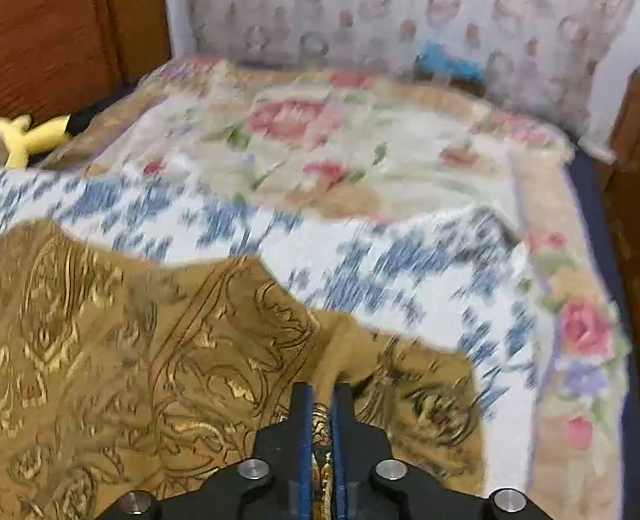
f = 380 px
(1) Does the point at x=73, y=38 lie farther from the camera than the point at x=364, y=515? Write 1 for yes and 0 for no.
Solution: 1
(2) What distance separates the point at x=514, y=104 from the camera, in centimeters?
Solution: Approximately 164.5 centimetres.
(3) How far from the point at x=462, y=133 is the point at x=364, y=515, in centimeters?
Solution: That's roughly 109.4 centimetres.
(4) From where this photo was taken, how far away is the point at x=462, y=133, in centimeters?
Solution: Close to 100.4 centimetres.
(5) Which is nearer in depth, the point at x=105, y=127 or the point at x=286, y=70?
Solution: Pretty sure it's the point at x=105, y=127.
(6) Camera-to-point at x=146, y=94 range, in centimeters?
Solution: It's roughly 111.9 centimetres from the lens.
